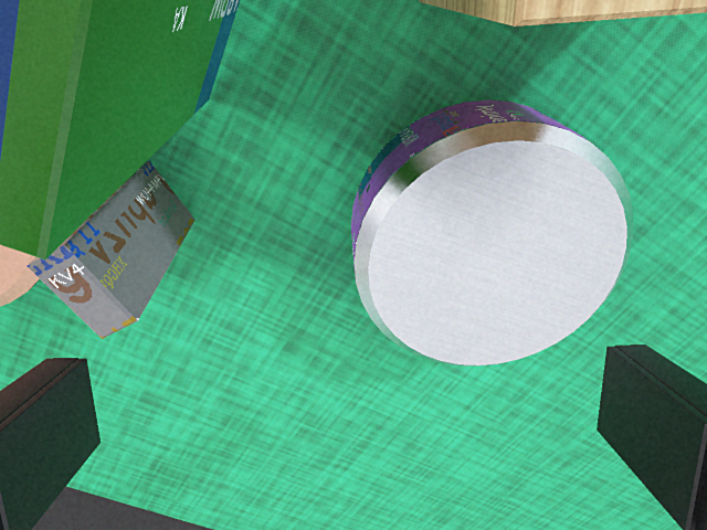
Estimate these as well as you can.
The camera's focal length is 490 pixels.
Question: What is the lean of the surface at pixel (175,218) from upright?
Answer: 0°

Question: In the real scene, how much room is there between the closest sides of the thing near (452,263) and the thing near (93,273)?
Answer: 55 millimetres

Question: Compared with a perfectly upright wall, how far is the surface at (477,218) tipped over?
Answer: 90°

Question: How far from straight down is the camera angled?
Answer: 30°

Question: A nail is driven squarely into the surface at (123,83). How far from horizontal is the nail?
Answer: 0°

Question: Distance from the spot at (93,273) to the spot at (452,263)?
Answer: 95 millimetres

